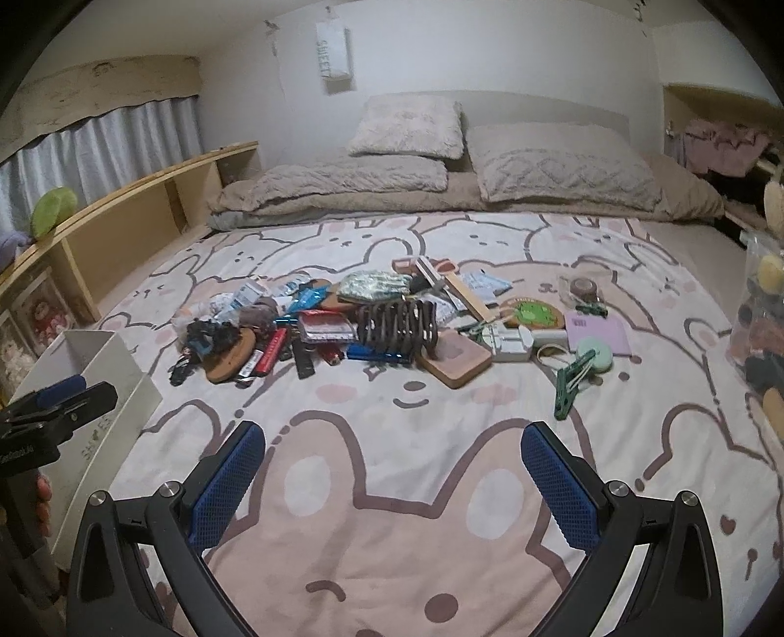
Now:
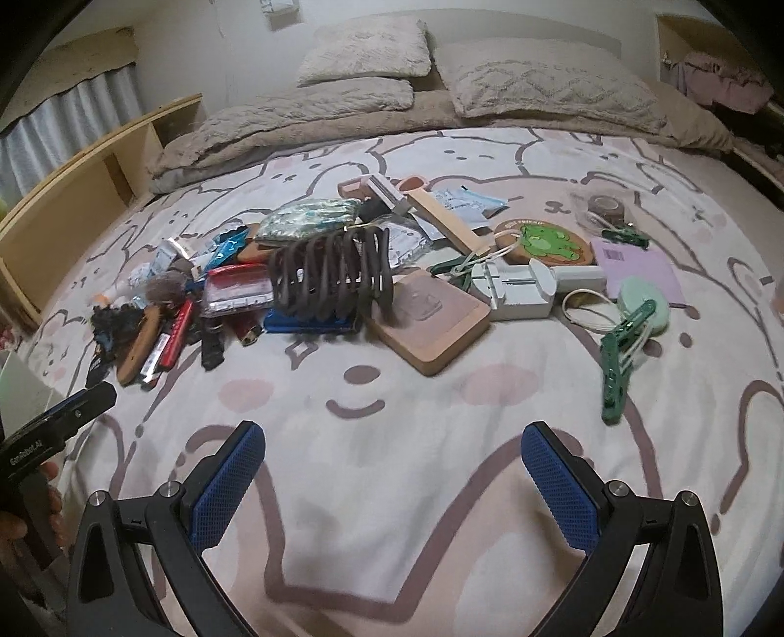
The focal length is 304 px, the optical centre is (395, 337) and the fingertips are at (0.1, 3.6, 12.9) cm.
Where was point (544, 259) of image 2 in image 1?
[529, 325]
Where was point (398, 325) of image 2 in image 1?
[437, 359]
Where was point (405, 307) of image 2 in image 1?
[441, 350]
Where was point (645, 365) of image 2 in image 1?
[588, 390]
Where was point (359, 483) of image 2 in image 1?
[413, 440]
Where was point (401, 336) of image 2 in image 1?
[439, 366]
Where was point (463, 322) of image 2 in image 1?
[475, 360]
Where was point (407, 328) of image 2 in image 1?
[443, 361]
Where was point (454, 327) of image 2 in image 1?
[470, 362]
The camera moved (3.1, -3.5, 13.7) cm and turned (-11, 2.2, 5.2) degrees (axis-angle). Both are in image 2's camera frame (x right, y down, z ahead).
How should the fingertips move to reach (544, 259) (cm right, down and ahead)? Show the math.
Match in image 1: (529, 325)
Lens distortion: too large to triangulate
Depth by eye ~ 21.8 cm
Right of the camera ~ 12.1 cm
Down from the camera ~ -6.3 cm
From the fingertips = (right, down, depth) - fingertips = (12.1, -6.3, 21.8) - (0.1, 3.6, 12.9) = (12.0, -9.9, 8.9) cm
Is that point where the fingertips would close? no
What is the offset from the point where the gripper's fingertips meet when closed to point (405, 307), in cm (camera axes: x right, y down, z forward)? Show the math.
Match in image 1: (441, 350)
Lens distortion: small
Without the rotation = (441, 350) rotated by (11, -2.2, -5.2) degrees = (428, 288)
Parallax in x = 428 - 405 = 23 px
Pixels from centre = 428 - 395 = 33 px
Depth = (focal length * move right - pixels from centre * move ahead) / parallax = (304 * 3.1 - 33 * 13.7) / 23 = (942.4 - 452.1) / 23 = 490.3 / 23 = 21.3 cm
Right of the camera = (x - centre x) * depth / focal length = (405 - 395) * 21.3 / 304 = 0.7 cm
Down from the camera = (y - centre y) * depth / focal length = (307 - 337) * 21.3 / 304 = -2.1 cm
From the fingertips = (right, down, depth) - fingertips = (0.7, -2.1, 21.3) - (0.1, 3.6, 12.9) = (0.6, -5.7, 8.4) cm
Is that point where the fingertips would close? no
